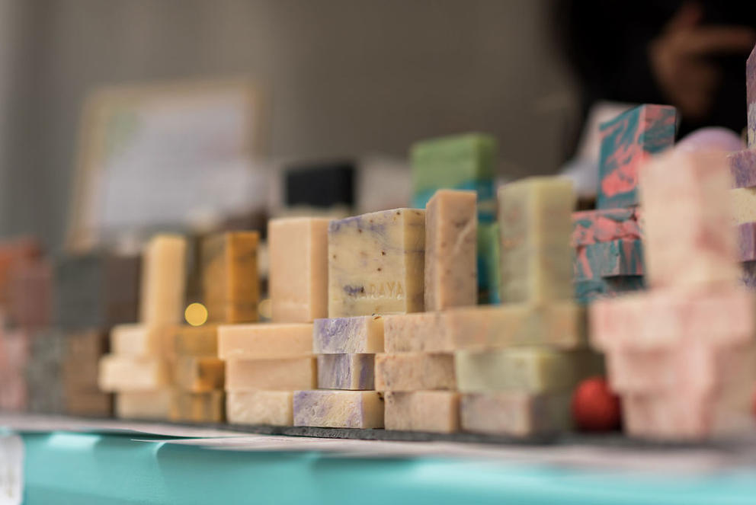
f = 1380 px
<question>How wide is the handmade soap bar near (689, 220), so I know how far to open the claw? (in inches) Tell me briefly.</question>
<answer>Maybe 2.6 inches.</answer>
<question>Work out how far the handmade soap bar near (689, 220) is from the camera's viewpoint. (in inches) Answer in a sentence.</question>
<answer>The handmade soap bar near (689, 220) sits about 32.3 inches away.</answer>
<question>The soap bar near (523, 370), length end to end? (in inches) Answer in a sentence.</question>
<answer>I'd say 3.6 inches.</answer>
